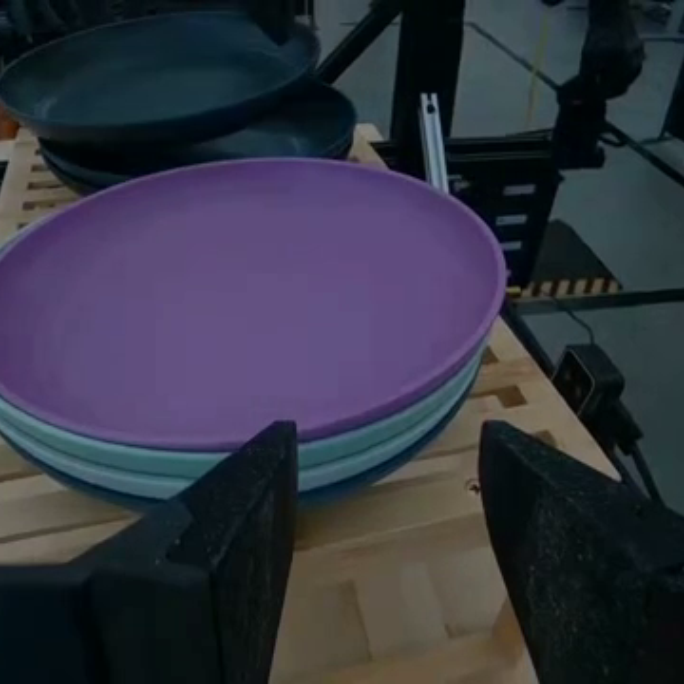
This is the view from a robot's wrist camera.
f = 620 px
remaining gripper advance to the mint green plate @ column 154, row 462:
5.0cm
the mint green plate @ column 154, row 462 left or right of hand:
left
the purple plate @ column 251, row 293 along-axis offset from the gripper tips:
17.2cm
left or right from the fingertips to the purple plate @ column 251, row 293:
left
